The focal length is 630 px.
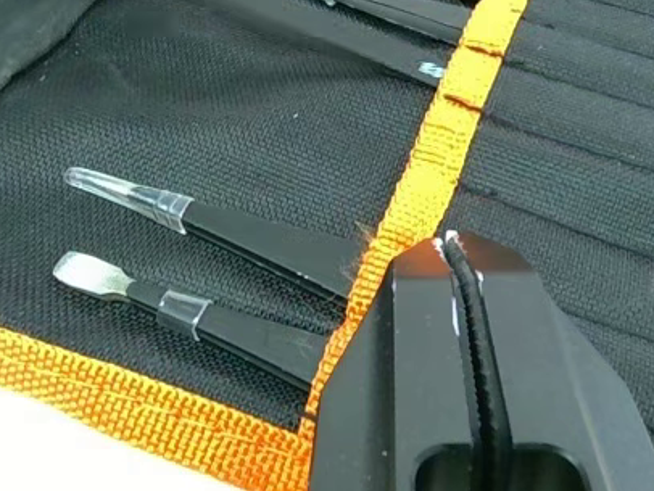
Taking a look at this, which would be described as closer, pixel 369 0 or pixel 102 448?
pixel 102 448

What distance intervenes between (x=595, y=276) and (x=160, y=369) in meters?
0.077

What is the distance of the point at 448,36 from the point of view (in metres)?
0.139

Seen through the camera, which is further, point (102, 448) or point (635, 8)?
point (635, 8)

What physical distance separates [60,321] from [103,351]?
0.011 meters

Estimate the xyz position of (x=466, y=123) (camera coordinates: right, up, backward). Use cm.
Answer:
(2.9, 2.5, -12.6)

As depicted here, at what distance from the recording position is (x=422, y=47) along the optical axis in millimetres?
140

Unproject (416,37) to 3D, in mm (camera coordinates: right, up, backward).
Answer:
(21, 48, -142)

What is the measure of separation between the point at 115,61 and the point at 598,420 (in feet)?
0.412

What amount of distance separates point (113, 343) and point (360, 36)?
0.278 ft

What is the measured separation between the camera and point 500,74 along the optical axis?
13.2 centimetres

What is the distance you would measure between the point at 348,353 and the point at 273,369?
0.039 m

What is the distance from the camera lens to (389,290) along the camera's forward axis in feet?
0.252

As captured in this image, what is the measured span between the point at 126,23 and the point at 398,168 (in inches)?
2.92

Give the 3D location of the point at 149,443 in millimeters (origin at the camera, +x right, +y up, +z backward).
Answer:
(-27, -31, -101)

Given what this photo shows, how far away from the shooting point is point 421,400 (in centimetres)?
6.1

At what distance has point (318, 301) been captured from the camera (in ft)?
0.371

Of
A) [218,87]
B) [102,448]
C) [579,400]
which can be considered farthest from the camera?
[218,87]

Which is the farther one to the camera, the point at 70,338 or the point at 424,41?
the point at 424,41

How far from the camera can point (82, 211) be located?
0.403 feet

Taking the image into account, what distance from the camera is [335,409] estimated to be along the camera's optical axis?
0.063 meters

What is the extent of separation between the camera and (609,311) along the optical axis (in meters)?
0.107

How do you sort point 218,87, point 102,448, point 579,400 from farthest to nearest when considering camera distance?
point 218,87 → point 102,448 → point 579,400
